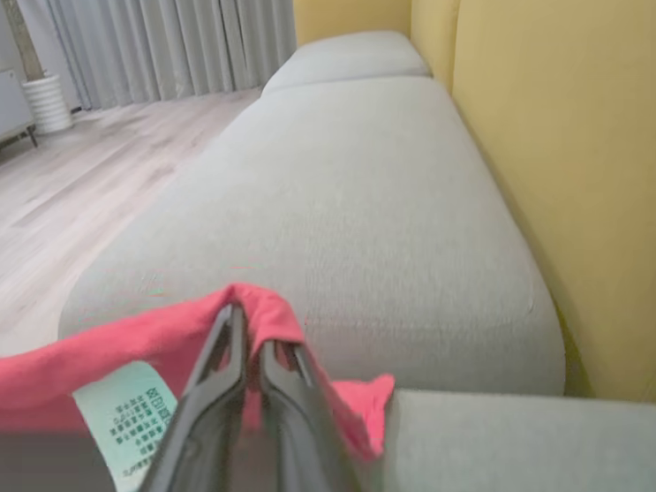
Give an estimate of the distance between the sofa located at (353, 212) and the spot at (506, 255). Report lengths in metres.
0.171 m
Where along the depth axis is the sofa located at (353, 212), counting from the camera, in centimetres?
54.5 cm
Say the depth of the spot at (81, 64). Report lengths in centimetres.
333.3 cm
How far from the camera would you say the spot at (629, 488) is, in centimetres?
23.8 cm
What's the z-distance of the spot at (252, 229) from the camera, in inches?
20.7 in
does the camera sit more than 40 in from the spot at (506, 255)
no
